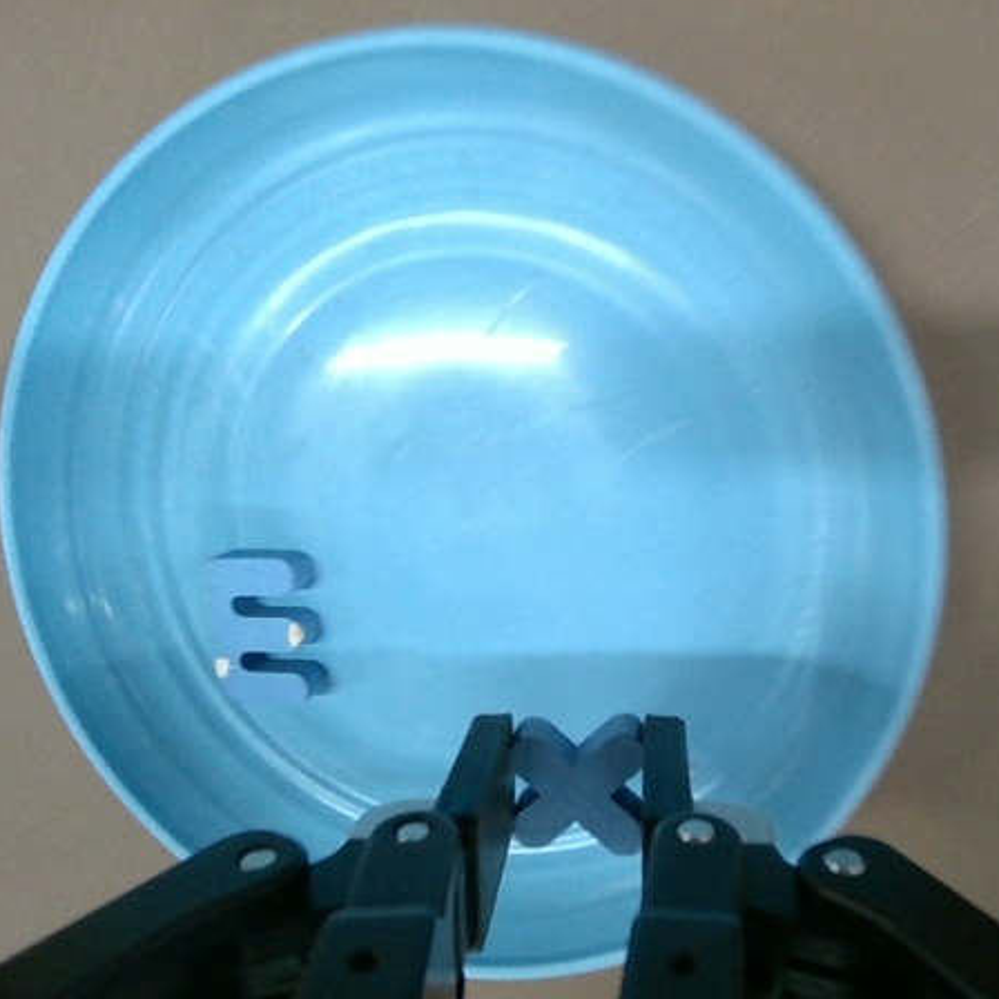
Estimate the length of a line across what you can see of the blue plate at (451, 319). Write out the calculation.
Physical size ~ 19.3 cm
Edge pixels: (0, 446), (932, 437)
Apparent size = sqrt((932 - 0)**2 + (446 - 437)**2) = 932 px
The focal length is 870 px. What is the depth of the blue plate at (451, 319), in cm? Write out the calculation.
Depth = focal length * physical size / apparent size = 870 * 19.3 / 932 = 18.0 cm
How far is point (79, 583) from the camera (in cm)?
19.8
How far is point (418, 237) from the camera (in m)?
0.187
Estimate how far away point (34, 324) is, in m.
0.179
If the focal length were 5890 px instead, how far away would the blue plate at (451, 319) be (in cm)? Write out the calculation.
Depth = focal length * physical size / apparent size = 5890 * 19.3 / 932 = 122.0 cm
